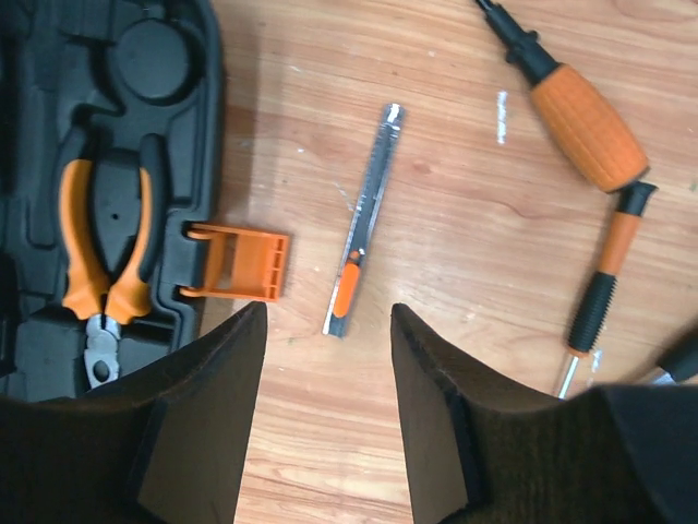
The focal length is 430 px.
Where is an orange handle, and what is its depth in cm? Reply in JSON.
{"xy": [585, 124], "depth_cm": 19.3}
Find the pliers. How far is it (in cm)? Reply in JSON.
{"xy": [127, 302], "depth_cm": 20.3}
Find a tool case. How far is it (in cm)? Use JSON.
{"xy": [122, 71], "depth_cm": 19.7}
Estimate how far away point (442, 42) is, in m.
0.21
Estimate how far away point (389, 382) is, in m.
0.24
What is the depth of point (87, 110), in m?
0.20
